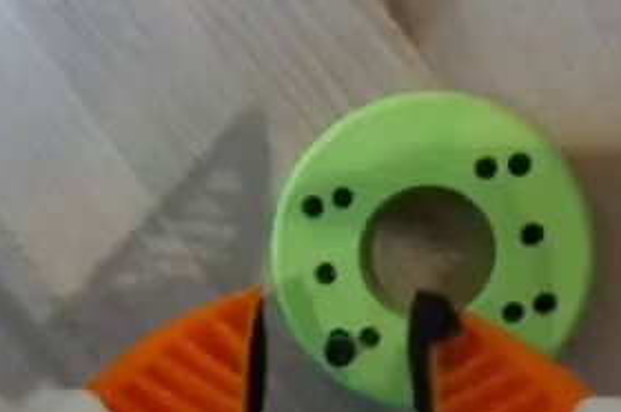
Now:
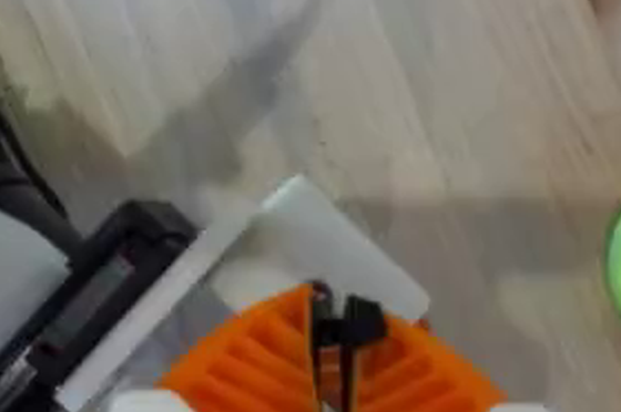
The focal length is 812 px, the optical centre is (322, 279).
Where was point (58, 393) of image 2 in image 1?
moved
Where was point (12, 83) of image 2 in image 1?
out of view
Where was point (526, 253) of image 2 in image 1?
out of view
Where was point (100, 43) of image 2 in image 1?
out of view
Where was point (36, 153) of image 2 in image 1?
out of view
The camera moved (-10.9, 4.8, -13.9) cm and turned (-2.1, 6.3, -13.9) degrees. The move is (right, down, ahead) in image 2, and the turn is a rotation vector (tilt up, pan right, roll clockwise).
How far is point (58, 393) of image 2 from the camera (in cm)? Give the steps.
Match in image 1: it moved, so can't triangulate
Depth by eye ≈ 20.5 cm
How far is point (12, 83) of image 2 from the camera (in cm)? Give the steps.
Match in image 1: out of view, so can't triangulate
Depth by eye ≈ 39.9 cm
